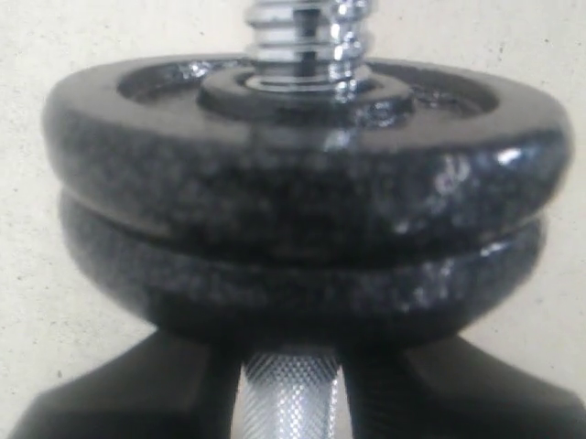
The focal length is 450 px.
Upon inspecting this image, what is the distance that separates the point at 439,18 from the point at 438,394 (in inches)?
6.72

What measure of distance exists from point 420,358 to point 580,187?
161mm

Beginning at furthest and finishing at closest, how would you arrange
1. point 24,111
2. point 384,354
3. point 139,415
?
point 24,111
point 384,354
point 139,415

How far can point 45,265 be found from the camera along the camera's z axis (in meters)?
0.192

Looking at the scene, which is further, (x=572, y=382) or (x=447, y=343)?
(x=572, y=382)

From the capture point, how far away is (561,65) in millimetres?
193

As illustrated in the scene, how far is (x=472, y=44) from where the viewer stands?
0.629 ft

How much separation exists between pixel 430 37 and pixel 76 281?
0.596 feet

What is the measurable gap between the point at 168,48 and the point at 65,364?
141 mm

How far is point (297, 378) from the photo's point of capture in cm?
9.9

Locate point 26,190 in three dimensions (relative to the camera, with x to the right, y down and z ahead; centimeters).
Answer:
(-11.1, -0.4, 19.1)

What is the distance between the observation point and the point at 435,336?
8.4 centimetres

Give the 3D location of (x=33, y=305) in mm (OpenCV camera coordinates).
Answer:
(-109, 45, 192)

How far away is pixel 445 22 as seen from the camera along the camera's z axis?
0.191 meters

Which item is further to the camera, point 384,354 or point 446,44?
point 446,44

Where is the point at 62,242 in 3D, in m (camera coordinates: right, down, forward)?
(-0.096, 0.018, 0.192)

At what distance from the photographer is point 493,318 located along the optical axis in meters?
0.196

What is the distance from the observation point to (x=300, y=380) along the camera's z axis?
9.9 centimetres

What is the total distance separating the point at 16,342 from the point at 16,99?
0.336 feet

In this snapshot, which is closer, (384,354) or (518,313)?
(384,354)

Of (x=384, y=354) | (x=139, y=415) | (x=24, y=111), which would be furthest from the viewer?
(x=24, y=111)

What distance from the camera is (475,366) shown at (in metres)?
0.072
